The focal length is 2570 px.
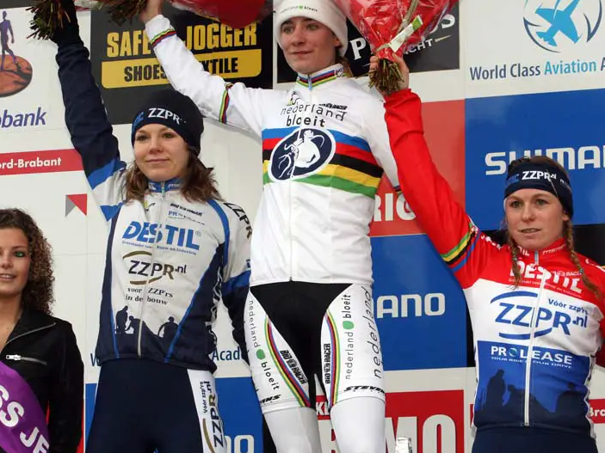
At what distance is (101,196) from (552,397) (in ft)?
5.92

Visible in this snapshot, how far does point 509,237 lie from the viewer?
22.4ft

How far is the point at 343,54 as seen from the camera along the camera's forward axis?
7692 millimetres

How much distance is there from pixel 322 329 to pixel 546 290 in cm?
61

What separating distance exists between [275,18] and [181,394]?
122 cm

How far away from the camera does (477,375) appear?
666 cm

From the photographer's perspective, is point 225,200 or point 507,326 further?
point 225,200

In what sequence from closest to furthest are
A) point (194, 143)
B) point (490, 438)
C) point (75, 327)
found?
point (490, 438) → point (194, 143) → point (75, 327)

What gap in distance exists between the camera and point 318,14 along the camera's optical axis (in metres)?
7.26

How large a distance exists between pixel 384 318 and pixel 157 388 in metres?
1.61

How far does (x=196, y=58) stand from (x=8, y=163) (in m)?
0.79

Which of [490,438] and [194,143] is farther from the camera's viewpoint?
[194,143]

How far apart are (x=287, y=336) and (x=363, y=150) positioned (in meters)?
0.64

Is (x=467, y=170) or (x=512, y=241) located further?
(x=467, y=170)

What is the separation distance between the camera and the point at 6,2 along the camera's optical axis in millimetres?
9259

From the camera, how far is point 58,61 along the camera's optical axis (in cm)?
769

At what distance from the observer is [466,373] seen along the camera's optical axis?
8110 mm

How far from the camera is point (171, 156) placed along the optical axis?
7.35 meters

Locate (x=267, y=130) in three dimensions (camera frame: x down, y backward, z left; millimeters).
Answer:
(-273, -7277, 100)

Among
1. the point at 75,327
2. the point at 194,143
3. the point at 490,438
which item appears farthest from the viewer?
the point at 75,327

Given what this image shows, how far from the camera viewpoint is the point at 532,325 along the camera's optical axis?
6.42m

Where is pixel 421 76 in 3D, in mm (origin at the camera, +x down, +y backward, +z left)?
(-498, -8480, -393)

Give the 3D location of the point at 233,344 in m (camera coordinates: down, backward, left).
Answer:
(0.39, -8.59, 0.23)
